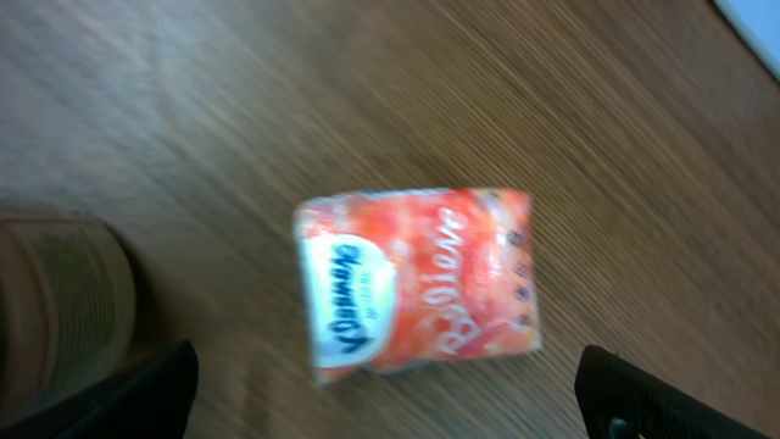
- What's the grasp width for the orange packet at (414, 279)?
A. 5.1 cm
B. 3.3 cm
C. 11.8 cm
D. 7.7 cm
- A
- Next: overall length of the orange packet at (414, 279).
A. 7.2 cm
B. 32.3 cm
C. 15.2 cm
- A
